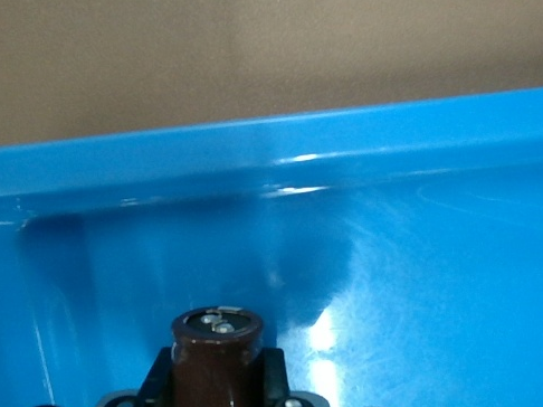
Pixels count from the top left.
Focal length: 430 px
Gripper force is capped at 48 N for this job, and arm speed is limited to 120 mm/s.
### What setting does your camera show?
It shows the inside of a shiny blue bin, with a plain brownish surface beyond its rim.

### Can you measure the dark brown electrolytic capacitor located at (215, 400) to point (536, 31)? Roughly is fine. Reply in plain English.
161 millimeters or so.

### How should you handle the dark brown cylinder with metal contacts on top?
Grip it gently by its sides and avoid touching or bridging the metal contacts.

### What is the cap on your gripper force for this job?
48 N

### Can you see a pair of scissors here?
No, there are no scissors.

